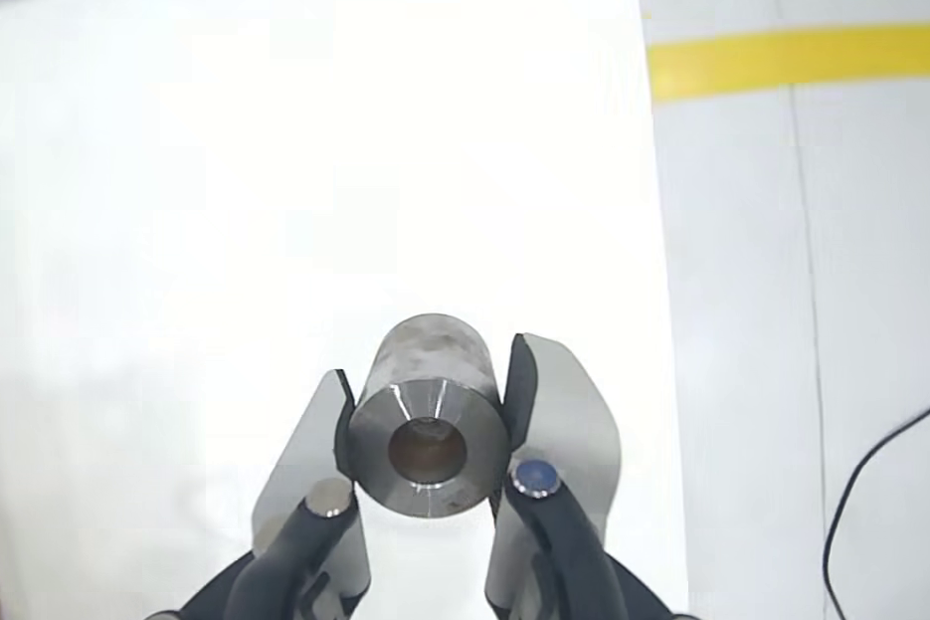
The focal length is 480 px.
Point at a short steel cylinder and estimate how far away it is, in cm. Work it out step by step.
Pixel: (427, 434)
Opposite edges: (349, 433), (498, 401)
Size in the image = √((498 - 349)² + (433 - 401)²) = 152 px
Real size ≈ 3.3 cm
Depth = focal length × real size / size in the image = 480 × 3.3 / 152 = 10.4 cm
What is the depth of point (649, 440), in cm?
24.8
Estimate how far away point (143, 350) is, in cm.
25.1
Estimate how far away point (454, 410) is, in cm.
10.3
